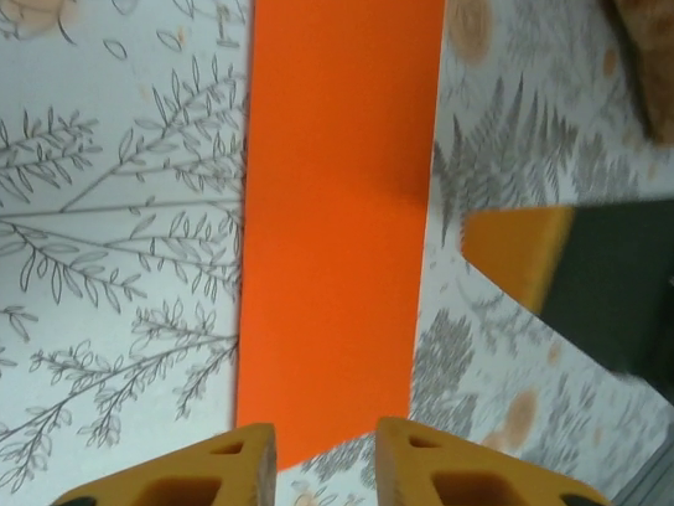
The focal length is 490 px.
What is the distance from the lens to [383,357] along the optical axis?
21.2cm

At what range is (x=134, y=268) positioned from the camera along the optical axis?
134 mm

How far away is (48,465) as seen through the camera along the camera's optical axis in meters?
0.124

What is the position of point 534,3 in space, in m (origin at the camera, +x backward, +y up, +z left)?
(-0.268, 0.135, -0.106)

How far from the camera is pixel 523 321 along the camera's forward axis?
30.0 cm

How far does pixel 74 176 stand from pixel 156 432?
0.256 ft

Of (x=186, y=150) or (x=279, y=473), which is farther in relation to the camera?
(x=279, y=473)

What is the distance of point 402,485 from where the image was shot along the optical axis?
6.8cm

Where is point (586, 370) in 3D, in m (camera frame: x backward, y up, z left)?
(-0.385, -0.091, -0.194)

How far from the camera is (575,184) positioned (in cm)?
33.0

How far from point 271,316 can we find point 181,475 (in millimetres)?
100

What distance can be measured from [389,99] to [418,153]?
0.028 m

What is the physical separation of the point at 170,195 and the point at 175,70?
3.5 centimetres

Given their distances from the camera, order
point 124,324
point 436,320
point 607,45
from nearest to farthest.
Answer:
point 124,324, point 436,320, point 607,45

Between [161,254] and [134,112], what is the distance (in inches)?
1.58

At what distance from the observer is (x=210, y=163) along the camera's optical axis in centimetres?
14.7

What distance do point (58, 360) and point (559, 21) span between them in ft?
1.008

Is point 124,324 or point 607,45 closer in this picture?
point 124,324

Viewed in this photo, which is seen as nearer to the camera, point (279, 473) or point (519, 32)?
point (279, 473)

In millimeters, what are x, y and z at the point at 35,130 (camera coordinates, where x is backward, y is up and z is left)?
(-114, 30, 73)

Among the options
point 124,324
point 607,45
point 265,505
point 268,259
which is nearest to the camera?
point 265,505

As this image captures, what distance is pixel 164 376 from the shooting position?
0.473 ft

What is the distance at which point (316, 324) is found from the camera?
18.4cm
